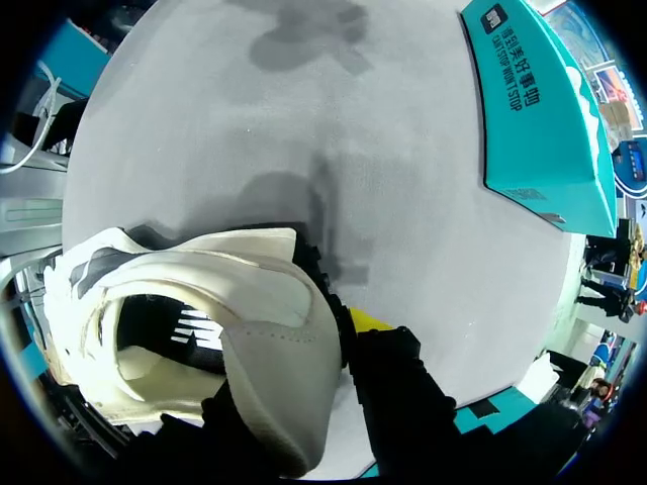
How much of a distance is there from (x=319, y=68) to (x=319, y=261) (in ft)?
0.61

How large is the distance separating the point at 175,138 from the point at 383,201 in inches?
8.23

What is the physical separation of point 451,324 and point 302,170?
22.9 centimetres

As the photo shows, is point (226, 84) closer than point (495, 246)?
Yes

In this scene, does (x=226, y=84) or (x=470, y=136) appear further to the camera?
(x=470, y=136)

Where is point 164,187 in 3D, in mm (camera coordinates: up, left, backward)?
(44, 158, -159)

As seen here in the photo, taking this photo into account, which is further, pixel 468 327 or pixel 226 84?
pixel 468 327

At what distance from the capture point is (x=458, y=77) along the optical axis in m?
0.18

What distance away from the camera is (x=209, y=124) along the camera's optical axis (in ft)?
0.52

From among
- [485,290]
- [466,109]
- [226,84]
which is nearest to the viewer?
[226,84]

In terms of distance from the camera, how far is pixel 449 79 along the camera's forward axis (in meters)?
0.18

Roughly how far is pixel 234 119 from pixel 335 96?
0.09 metres

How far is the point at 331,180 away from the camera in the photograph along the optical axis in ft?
0.57

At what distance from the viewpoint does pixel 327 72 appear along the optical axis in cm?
16.5

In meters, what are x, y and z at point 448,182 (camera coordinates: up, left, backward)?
(0.050, -0.119, -0.186)

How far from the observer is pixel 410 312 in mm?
193

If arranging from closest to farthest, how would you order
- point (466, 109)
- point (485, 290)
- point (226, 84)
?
point (226, 84)
point (466, 109)
point (485, 290)

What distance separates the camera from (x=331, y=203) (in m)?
0.18

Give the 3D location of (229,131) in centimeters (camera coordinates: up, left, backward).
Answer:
(9.0, 8.8, -16.2)

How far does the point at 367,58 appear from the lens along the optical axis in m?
0.17

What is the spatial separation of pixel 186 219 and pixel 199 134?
0.263 feet

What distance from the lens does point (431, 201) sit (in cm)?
18.5

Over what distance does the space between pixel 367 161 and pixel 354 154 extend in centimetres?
1.3
